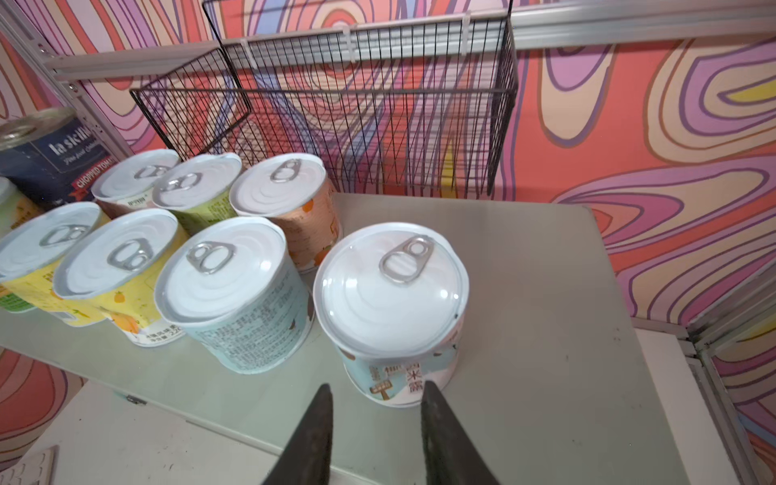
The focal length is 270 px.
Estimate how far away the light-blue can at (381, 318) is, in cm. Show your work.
True size ~ 6.8 cm
Edges: (334, 345), (467, 272)
Size in pixels = sqrt((467 - 334)**2 + (345 - 272)**2) = 152 px
Distance = focal length * true size / size in pixels = 270 * 6.8 / 152 = 12.1 cm
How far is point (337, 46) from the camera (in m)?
0.33
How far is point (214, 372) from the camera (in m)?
0.18
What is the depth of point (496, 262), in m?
0.21
